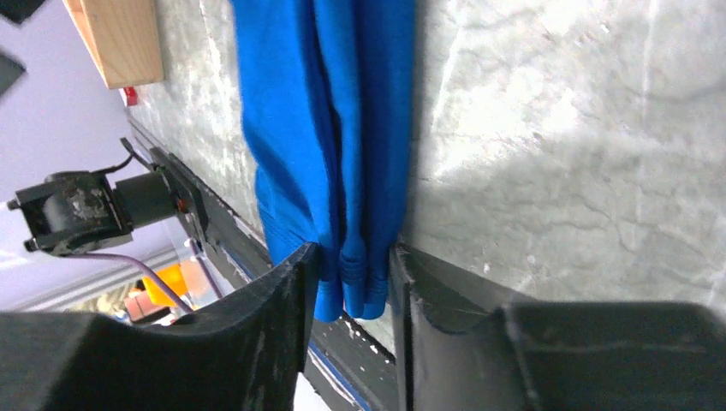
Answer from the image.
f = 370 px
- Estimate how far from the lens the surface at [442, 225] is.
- Approx. 13 cm.
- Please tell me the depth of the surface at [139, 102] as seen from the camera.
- Approx. 54 cm.
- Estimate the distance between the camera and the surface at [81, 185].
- Approx. 40 cm.
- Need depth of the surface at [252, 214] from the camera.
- Approx. 29 cm.
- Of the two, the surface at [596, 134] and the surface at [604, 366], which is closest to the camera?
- The surface at [604, 366].
